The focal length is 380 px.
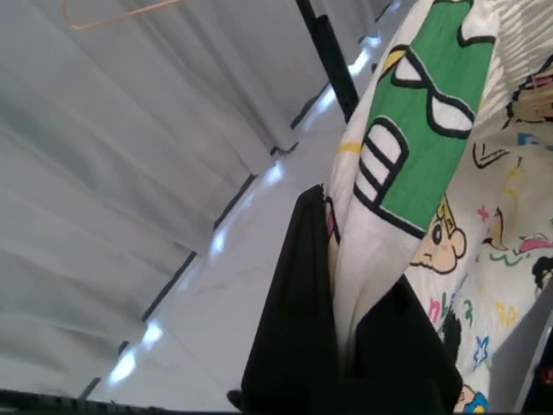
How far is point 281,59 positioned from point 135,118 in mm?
596

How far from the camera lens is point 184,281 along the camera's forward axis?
1425 millimetres

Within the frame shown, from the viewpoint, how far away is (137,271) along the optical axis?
135.2 centimetres

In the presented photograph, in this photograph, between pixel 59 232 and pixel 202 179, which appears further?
pixel 202 179

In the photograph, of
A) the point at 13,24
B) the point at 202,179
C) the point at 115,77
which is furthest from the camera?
the point at 202,179

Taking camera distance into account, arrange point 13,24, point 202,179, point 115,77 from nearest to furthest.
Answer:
point 13,24
point 115,77
point 202,179

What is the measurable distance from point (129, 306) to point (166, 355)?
8.71 inches

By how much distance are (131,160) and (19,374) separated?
722 millimetres

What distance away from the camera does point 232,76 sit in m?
1.270

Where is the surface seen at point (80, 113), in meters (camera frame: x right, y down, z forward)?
(-0.548, -0.263, 1.077)

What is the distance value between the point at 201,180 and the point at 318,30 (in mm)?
859

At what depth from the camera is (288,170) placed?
150.4cm

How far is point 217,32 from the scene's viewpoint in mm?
1170

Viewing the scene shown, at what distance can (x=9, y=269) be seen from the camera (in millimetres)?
1067

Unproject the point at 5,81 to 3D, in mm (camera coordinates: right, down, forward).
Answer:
(-652, -305, 935)

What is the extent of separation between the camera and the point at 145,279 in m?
1.380

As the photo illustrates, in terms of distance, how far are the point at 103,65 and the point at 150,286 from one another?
2.494 ft

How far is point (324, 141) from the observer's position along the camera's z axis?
1515mm

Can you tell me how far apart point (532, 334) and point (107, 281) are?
1.215 m

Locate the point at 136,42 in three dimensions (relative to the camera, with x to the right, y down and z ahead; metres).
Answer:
(-0.399, -0.475, 1.095)

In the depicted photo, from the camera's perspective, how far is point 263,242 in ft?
4.503

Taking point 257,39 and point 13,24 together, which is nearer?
point 13,24
